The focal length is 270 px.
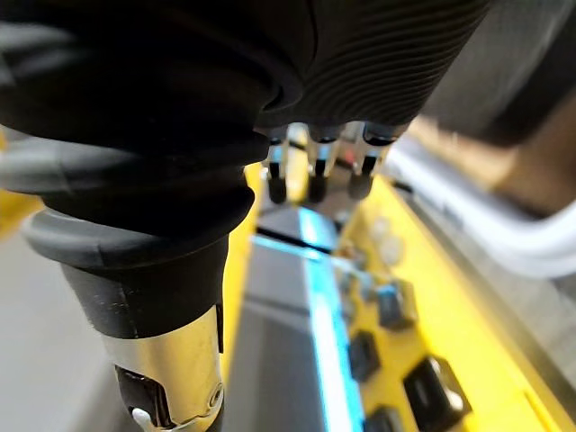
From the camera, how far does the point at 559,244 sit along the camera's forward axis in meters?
0.220

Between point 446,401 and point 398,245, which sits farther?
point 398,245

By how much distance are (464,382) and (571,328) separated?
0.786ft

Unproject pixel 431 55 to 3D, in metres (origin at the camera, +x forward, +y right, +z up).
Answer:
(0.064, 0.036, 0.041)

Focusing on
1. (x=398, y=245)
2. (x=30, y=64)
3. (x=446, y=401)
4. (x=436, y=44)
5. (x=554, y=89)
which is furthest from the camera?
(x=398, y=245)

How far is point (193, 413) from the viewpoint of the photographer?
0.094m

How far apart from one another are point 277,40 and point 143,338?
7.6cm

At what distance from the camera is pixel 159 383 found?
0.080 meters

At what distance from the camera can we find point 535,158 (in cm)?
22.4

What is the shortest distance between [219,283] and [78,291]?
0.033 meters

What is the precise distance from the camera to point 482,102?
0.798ft

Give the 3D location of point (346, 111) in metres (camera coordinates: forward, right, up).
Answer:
(0.082, 0.020, 0.035)

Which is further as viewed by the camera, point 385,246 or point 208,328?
point 385,246

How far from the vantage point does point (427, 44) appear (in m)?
0.061

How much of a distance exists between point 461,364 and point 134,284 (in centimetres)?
65.9

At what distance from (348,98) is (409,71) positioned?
0.016m

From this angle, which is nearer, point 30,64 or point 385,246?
point 30,64

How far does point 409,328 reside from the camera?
66.8 centimetres

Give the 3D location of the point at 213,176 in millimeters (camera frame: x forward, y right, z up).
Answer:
(57, -14, 10)

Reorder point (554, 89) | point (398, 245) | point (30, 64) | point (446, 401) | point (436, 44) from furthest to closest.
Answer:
point (398, 245) → point (446, 401) → point (554, 89) → point (436, 44) → point (30, 64)

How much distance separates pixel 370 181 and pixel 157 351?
126 mm

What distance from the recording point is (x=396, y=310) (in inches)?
28.75

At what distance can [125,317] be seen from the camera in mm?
66
